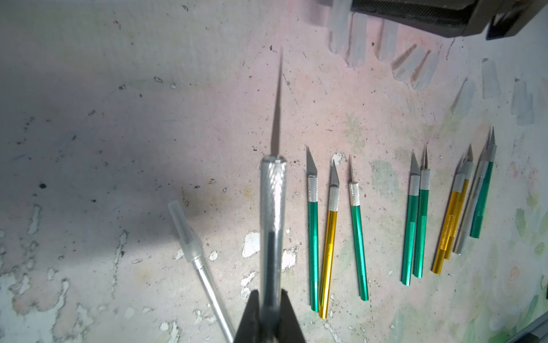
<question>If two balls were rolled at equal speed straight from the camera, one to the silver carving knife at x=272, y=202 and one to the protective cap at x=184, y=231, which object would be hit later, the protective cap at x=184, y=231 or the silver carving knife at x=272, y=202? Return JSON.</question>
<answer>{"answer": "the protective cap"}</answer>
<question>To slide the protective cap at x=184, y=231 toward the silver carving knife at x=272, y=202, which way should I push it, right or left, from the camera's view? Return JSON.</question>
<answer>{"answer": "right"}</answer>
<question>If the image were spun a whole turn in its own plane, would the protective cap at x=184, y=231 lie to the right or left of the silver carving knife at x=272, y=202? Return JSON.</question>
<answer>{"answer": "left"}</answer>
